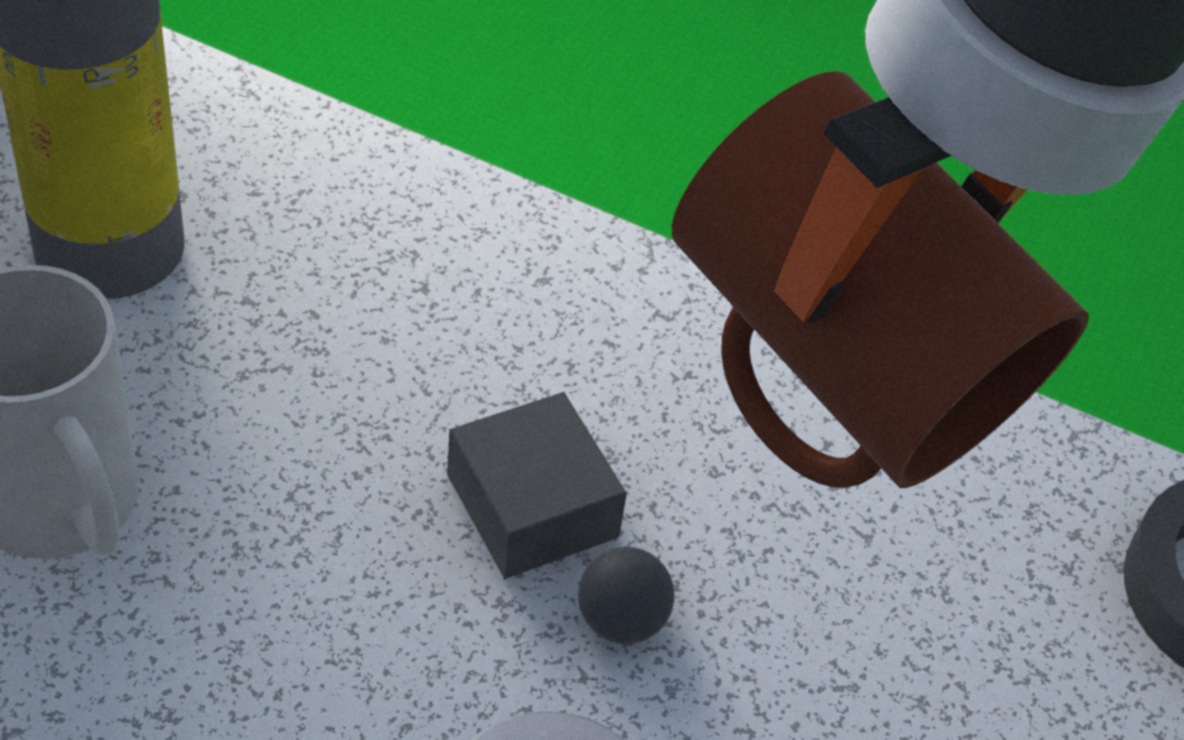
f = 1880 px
The real-world distance between the surface at <57, 64> and the mug at <888, 308> is approximately 18 inches.
Between the box at <535, 484> and the ball at <626, 595>, the distance is 3 inches.
From the lens, the ball at <626, 595> is about 32 inches away.
As far as I can tell, the box at <535, 484> is 33 inches from the camera.
Measured from the camera, the mug at <888, 308> is 21 inches away.
